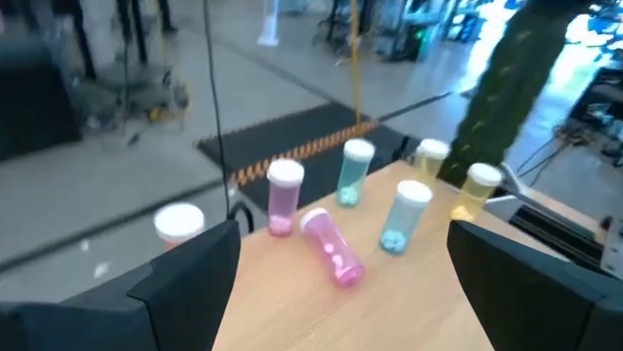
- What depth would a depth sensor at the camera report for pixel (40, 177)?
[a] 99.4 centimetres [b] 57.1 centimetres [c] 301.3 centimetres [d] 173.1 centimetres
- d
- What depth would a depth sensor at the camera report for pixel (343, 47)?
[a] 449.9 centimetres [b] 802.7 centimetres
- a
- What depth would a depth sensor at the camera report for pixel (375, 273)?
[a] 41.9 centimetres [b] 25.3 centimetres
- b
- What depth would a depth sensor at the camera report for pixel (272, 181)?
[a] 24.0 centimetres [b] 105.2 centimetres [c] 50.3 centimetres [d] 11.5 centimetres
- a
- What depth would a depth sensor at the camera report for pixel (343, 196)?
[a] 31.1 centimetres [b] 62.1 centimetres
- a
